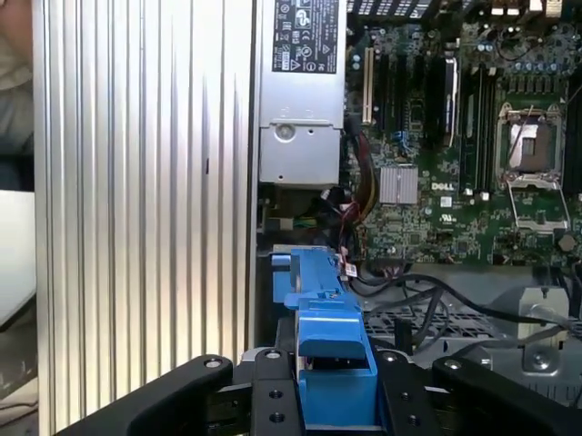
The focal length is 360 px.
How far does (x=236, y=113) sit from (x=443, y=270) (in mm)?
325

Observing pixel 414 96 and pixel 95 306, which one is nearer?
pixel 414 96

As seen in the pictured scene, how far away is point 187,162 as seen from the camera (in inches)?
17.78

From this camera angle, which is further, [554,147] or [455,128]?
[554,147]

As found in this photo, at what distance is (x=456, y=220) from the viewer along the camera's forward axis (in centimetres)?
42.8

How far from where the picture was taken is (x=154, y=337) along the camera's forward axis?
460mm

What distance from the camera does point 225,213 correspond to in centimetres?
45.4

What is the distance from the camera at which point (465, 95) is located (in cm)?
41.4

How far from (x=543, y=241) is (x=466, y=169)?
0.430 feet

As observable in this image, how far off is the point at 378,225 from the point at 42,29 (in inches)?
19.30

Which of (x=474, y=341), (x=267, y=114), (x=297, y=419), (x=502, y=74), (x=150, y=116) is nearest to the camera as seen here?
(x=297, y=419)

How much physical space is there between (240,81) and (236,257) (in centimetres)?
22.4

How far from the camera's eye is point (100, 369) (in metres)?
0.463

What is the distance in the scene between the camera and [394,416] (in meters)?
0.078

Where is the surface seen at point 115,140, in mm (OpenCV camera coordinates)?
(-226, -102, 450)

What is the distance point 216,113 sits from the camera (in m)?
0.447

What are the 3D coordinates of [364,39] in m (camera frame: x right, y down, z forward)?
(0.084, -0.213, 0.417)

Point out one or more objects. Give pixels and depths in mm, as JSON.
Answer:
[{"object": "blue rail", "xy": [326, 350], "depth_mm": 99}]
